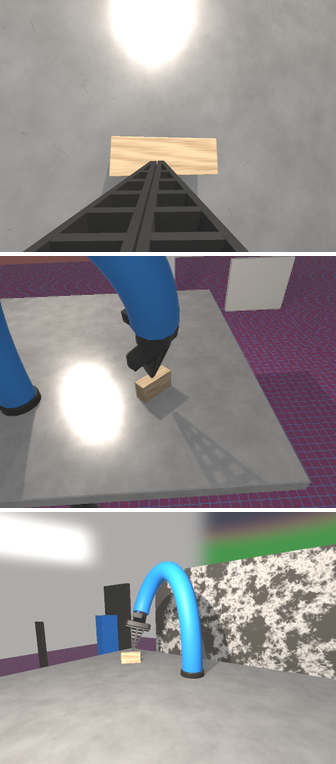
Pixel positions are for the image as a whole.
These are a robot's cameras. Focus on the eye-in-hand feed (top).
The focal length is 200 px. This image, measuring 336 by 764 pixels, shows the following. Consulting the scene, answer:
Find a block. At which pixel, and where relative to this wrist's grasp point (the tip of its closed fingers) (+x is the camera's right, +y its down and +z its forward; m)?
[166,149], offset (0.006, -0.010, 0.013)

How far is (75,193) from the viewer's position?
0.184 meters

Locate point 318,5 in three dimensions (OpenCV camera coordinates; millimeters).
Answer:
(228, -182, 299)

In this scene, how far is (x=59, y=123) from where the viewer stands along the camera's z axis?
0.629 ft

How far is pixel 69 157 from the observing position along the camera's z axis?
18.8 cm

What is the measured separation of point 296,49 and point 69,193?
1.088 feet

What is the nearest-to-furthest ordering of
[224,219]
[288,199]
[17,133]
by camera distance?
[17,133], [224,219], [288,199]

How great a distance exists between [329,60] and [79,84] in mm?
337

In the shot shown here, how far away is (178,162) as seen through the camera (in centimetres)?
16.1

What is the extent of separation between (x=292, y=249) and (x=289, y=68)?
22.1cm

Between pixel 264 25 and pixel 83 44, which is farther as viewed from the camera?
pixel 264 25

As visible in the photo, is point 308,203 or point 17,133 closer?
point 17,133

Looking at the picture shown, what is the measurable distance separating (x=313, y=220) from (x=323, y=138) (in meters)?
0.102

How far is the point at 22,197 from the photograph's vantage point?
0.573 feet

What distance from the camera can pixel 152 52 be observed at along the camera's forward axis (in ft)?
0.743

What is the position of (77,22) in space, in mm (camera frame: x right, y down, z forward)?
(-98, -112, 214)

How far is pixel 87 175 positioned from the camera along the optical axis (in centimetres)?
18.9

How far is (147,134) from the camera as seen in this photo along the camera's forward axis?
20.8 centimetres
